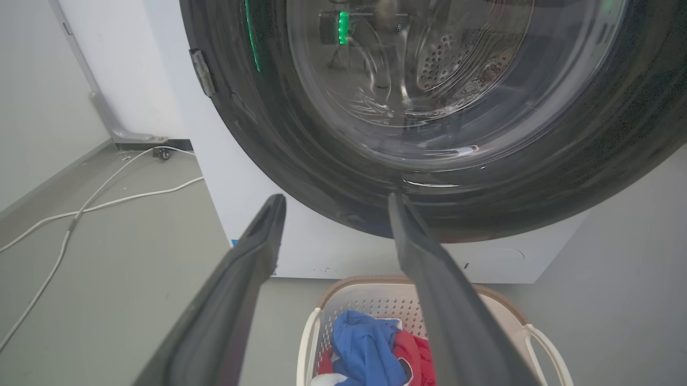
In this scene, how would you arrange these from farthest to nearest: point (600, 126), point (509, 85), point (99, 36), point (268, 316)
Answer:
point (99, 36), point (268, 316), point (509, 85), point (600, 126)

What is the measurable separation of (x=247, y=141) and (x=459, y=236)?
304mm

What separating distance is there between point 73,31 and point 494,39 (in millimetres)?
1220

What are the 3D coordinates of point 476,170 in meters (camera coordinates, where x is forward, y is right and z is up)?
(0.331, 0.171, 0.019)

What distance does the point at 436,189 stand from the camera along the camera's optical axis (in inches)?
13.60

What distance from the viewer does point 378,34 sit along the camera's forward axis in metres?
0.313

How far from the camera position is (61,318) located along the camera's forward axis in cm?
51.5

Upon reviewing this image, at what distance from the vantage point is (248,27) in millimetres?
258

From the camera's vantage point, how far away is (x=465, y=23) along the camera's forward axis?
0.301m

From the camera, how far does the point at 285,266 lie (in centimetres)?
52.1

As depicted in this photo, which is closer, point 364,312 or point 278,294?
point 364,312

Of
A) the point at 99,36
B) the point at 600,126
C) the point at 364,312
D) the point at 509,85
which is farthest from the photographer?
the point at 99,36

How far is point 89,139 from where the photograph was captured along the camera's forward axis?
36.06 inches

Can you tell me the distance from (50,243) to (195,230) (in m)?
0.405

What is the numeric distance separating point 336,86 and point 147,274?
61.8 centimetres

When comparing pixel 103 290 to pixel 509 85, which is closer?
pixel 509 85

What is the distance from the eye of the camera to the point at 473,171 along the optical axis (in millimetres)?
332

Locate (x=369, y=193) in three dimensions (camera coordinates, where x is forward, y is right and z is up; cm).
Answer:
(35.2, 3.8, -1.1)

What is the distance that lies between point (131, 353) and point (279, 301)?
0.921 feet

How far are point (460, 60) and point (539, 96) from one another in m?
0.104

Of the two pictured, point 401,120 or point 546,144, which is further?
point 401,120

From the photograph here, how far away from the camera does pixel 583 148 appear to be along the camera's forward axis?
28.7 centimetres

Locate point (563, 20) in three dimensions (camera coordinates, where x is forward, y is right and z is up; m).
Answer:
(0.270, 0.243, 0.180)
